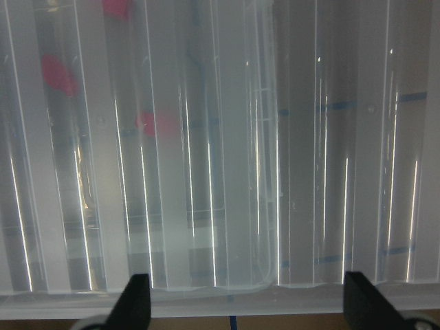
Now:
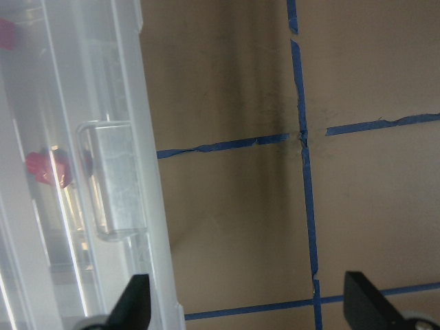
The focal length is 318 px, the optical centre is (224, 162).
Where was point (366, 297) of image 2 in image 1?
on the gripper
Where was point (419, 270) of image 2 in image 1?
out of view
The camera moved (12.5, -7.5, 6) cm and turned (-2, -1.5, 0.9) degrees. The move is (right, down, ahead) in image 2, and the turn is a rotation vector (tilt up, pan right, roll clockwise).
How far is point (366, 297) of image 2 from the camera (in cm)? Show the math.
In image 1: it moves with the camera, so can't triangulate
Estimated depth: about 12.2 cm
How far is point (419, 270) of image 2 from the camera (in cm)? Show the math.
In image 1: out of view, so can't triangulate
Estimated depth: about 43.9 cm
